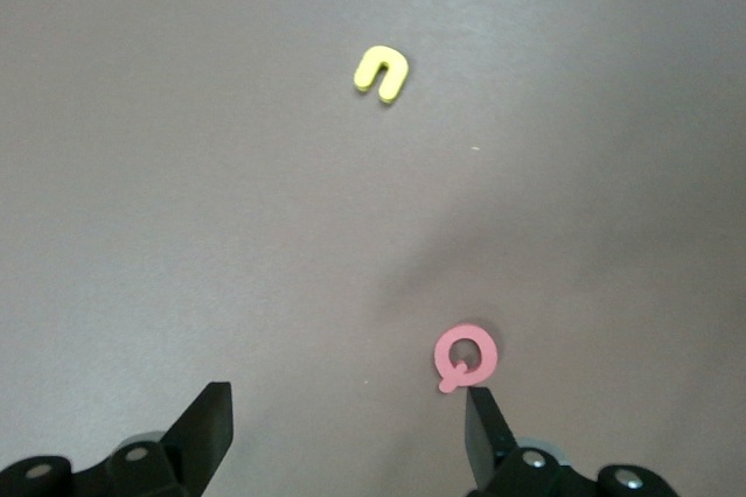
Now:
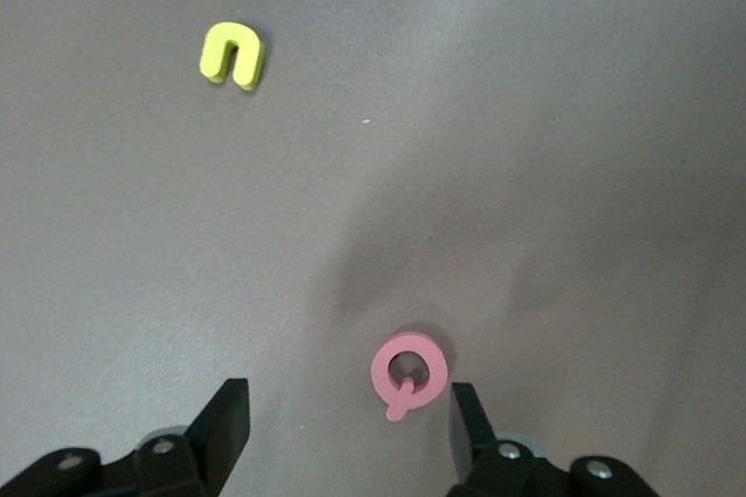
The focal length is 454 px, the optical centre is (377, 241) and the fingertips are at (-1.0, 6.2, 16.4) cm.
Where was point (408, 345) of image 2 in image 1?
[468, 334]
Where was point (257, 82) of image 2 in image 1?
[395, 98]
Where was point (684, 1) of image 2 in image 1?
out of view
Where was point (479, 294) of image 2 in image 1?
[534, 303]
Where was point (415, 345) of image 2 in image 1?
[474, 335]
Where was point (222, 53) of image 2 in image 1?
[375, 70]
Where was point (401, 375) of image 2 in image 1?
[457, 357]
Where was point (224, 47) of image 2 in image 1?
[378, 65]
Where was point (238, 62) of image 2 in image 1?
[386, 80]
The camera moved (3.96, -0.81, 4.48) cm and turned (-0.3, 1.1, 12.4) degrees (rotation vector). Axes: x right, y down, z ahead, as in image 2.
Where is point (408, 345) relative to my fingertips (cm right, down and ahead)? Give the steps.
In image 1: (468, 334)
Lens distortion: small
With the camera's turn undone = (468, 334) rotated by (0.3, -1.1, -12.4) degrees = (476, 311)
Disparity in x = 476 - 408 = 68 px
Pixels from centre = 476 - 377 = 99 px
Depth = (focal length * move right - pixels from centre * move ahead) / disparity = (454 * 3.96 - 99 * 4.48) / 68 = (1797.84 - 443.52) / 68 = 1354.32 / 68 = 19.9 cm
Right of the camera = (x - centre x) * depth / focal length = (408 - 377) * 19.9 / 454 = 1.4 cm
Down from the camera = (y - centre y) * depth / focal length = (345 - 241) * 19.9 / 454 = 4.6 cm
From the fingertips = (right, down, depth) - fingertips = (1.4, 4.6, 19.9) - (-1.0, 6.2, 16.4) = (2.4, -1.6, 3.5) cm
Would the fingertips close on that exact spot? no
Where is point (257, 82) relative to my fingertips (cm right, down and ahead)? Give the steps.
In image 1: (395, 98)
Lens distortion: small
With the camera's turn undone = (395, 98) rotated by (0.3, -1.1, -12.4) degrees = (355, 96)
Disparity in x = 355 - 257 = 98 px
Pixels from centre = 355 - 377 = -22 px
Depth = (focal length * move right - pixels from centre * move ahead) / disparity = (454 * 3.96 - (-22) * 4.48) / 98 = (1797.84 - (-98.56)) / 98 = 1896.4 / 98 = 19.4 cm
Right of the camera = (x - centre x) * depth / focal length = (257 - 377) * 19.4 / 454 = -5.1 cm
Down from the camera = (y - centre y) * depth / focal length = (82 - 241) * 19.4 / 454 = -6.8 cm
From the fingertips = (right, down, depth) - fingertips = (-5.1, -6.8, 19.4) - (-1.0, 6.2, 16.4) = (-4.1, -13.0, 3.0) cm
Would the fingertips close on that exact spot? no
